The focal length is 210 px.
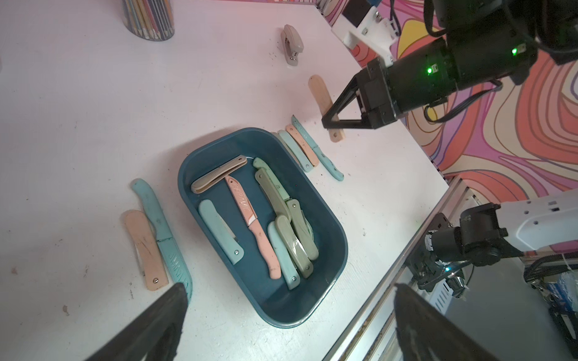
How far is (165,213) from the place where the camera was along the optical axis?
11.14 inches

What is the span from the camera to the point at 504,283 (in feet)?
1.69

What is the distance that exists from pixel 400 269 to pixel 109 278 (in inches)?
18.07

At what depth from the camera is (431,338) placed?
7.1 cm

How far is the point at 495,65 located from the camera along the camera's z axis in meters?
0.19

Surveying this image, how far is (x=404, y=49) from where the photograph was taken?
622 millimetres

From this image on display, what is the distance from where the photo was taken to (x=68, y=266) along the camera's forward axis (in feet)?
0.74

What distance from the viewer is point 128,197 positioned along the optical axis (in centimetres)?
27.3

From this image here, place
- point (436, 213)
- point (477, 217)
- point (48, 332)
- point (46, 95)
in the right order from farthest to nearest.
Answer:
1. point (436, 213)
2. point (477, 217)
3. point (46, 95)
4. point (48, 332)

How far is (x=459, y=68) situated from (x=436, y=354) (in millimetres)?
232

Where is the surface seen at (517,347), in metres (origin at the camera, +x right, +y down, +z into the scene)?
(0.482, 0.331, 0.449)

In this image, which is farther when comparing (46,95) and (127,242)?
(46,95)

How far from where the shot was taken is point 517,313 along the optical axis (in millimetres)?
491

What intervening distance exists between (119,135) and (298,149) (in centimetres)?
28.6

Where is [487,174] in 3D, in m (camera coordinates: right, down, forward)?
(0.550, -0.017, 0.582)

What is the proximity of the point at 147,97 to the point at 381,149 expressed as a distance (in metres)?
0.51

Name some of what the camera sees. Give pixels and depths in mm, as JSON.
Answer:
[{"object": "stapler", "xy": [291, 44], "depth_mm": 503}, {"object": "teal knife", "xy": [159, 232], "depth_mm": 264}, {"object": "peach folded fruit knife", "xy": [321, 90], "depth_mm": 307}]
